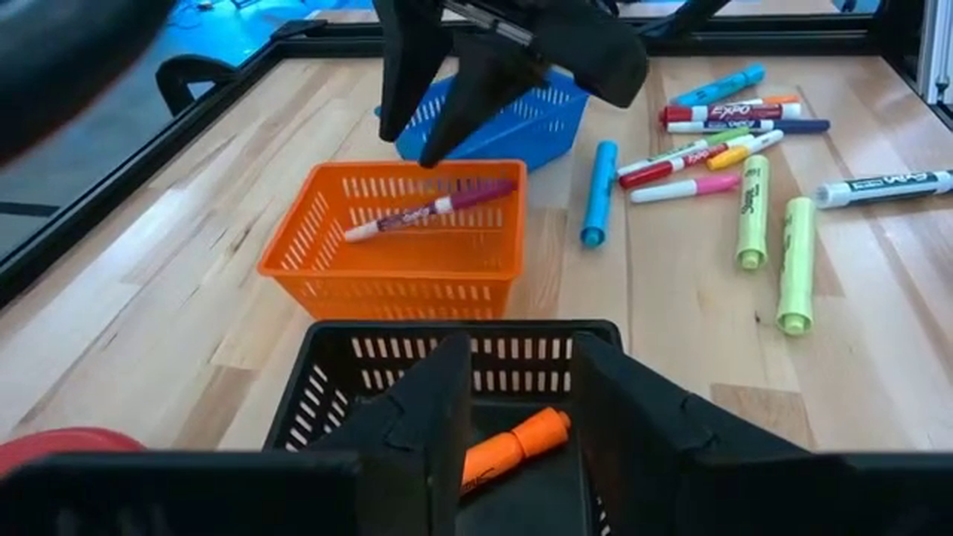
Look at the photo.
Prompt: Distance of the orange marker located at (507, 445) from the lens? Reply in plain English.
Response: About 23.1 centimetres.

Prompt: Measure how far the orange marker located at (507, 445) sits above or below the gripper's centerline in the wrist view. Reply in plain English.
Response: Estimate: 10.1 centimetres down.

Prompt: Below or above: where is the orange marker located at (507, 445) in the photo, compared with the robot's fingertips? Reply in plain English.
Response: In the photo, the orange marker located at (507, 445) is below the robot's fingertips.

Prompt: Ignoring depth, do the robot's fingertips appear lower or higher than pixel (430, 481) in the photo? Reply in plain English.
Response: In the photo, the robot's fingertips appear higher than pixel (430, 481).

